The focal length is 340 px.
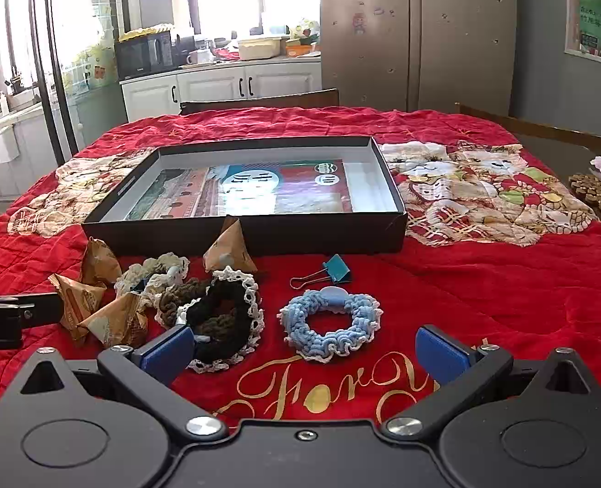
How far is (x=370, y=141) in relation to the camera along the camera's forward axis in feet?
1.49

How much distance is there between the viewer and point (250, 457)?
0.05m

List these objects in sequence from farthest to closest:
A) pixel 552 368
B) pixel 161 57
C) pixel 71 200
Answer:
pixel 161 57
pixel 71 200
pixel 552 368

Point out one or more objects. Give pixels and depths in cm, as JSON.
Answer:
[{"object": "box", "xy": [234, 193], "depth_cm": 40.2}]

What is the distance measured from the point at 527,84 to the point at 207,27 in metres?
2.08

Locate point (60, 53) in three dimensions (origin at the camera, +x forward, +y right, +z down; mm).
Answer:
(1425, -1431, -1130)

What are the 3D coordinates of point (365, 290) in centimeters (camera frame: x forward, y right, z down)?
(26.7, 5.1, 3.7)

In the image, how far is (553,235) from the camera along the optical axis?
308mm

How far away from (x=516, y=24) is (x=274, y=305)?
1.66m

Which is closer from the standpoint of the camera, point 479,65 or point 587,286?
point 587,286

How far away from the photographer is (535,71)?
1097 mm

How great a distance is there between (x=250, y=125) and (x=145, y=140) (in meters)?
0.22

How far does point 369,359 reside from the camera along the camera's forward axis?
20.9cm

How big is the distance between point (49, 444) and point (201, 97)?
213.9cm

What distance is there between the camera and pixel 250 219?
289 millimetres

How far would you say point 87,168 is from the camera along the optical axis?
55.4cm

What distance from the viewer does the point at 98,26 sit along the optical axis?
1.67 meters

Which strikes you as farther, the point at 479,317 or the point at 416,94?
the point at 416,94
